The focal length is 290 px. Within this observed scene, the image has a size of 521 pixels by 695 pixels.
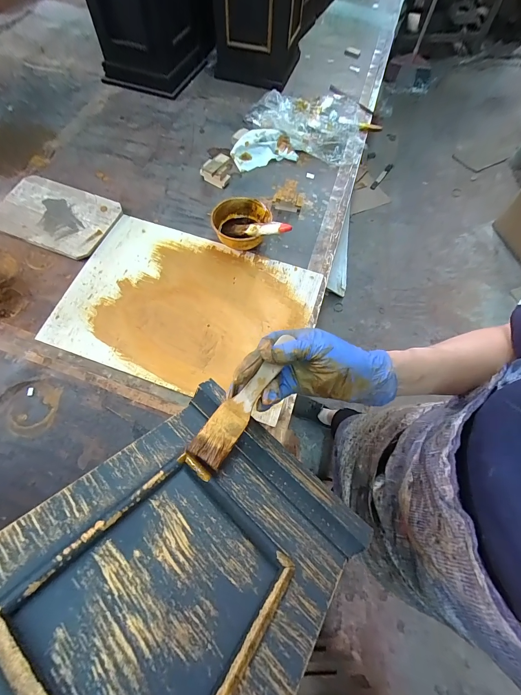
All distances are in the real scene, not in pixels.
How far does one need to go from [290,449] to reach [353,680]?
2.346 feet

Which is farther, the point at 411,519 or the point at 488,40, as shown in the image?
the point at 488,40

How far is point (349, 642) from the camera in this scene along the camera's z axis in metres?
0.913

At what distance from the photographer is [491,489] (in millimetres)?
207

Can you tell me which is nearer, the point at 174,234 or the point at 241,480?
the point at 241,480

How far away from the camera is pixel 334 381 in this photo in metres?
0.277

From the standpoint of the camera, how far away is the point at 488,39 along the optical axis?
5.176ft

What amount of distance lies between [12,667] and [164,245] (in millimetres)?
580

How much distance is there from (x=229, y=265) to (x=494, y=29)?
2173mm

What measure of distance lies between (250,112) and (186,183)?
0.946 feet

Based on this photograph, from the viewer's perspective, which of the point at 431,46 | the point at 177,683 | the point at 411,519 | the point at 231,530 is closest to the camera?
the point at 177,683

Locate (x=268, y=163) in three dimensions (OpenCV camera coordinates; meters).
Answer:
(0.017, -0.435, 0.690)

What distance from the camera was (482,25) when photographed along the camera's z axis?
1527mm

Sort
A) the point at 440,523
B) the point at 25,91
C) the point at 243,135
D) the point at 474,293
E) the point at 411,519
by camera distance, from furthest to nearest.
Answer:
1. the point at 474,293
2. the point at 25,91
3. the point at 243,135
4. the point at 411,519
5. the point at 440,523

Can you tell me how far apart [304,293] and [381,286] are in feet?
3.438

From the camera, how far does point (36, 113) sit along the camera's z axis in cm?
73.4

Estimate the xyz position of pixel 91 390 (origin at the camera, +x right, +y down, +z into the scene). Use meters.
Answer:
(-0.280, 0.072, 0.469)

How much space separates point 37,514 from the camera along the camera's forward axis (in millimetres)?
179

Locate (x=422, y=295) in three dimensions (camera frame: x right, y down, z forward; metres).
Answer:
(0.768, -0.248, 1.403)

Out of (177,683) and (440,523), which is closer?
(177,683)

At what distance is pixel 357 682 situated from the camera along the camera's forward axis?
2.260 feet

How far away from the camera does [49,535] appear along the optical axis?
174 millimetres

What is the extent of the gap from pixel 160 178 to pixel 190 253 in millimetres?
227
